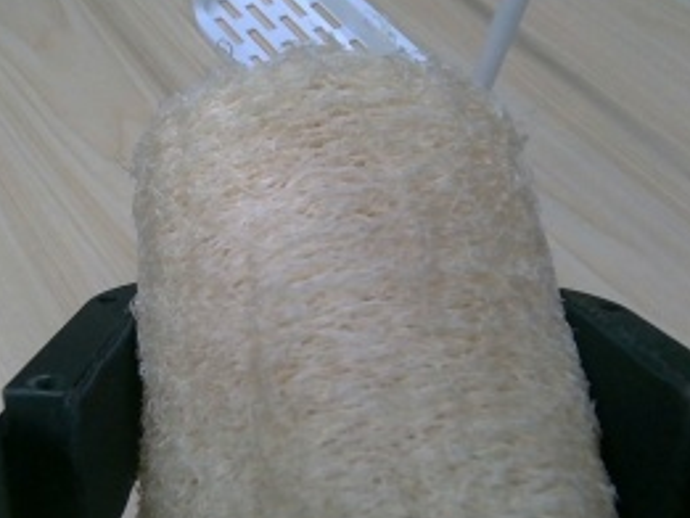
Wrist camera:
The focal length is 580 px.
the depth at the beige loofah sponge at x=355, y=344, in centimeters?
6.5
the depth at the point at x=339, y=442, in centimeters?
6.1
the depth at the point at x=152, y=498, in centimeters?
6.8
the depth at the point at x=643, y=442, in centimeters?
7.3
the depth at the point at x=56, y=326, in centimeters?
19.1
